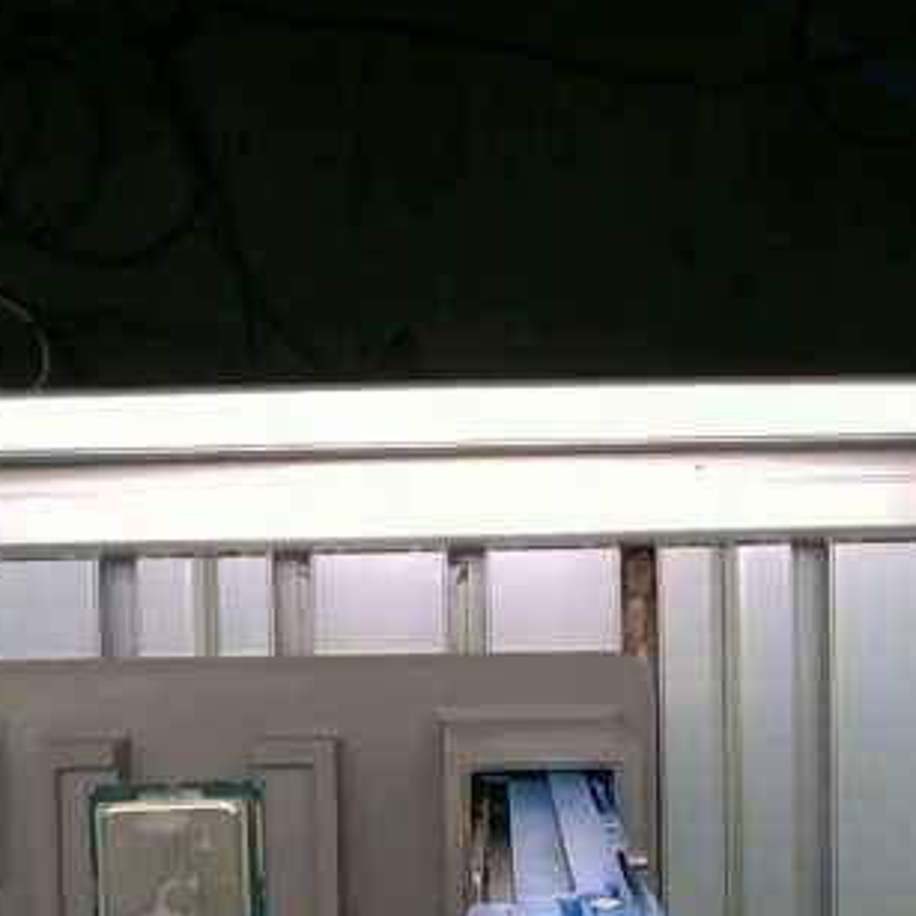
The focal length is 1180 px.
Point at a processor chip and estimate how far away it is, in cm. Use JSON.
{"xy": [177, 845], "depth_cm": 25.0}
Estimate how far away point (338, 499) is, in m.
0.27
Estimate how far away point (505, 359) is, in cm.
109.8
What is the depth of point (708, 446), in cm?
27.4
